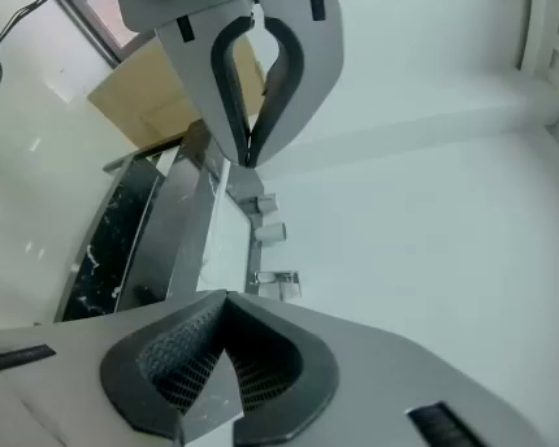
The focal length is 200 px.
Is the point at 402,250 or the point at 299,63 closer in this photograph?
the point at 299,63

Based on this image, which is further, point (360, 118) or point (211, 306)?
point (360, 118)

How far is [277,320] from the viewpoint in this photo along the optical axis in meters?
0.086

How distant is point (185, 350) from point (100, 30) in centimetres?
310.4

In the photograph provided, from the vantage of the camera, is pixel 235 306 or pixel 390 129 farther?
pixel 390 129

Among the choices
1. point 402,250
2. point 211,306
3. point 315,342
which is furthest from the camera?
point 402,250

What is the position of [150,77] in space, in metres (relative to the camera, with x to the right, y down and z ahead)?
(-0.944, -1.119, 1.023)

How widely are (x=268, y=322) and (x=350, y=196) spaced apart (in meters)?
1.088

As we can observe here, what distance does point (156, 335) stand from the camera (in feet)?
0.194

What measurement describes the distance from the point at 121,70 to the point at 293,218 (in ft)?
5.784

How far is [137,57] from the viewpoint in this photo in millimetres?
880

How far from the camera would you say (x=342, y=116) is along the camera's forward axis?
104.8cm

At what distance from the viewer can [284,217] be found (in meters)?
1.155

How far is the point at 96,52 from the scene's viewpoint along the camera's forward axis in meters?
1.086

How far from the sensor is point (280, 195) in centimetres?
122.6

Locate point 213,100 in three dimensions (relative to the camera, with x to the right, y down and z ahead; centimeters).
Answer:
(-3.5, -7.0, 9.3)

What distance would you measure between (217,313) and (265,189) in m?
1.217

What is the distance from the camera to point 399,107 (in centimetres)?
93.7

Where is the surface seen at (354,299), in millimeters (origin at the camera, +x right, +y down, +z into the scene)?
(335, 336, 874)

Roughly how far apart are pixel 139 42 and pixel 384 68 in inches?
105.21

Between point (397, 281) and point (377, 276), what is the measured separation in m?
0.088

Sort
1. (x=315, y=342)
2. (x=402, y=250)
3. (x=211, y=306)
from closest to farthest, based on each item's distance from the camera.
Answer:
(x=315, y=342) < (x=211, y=306) < (x=402, y=250)

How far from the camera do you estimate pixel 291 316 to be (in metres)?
0.090
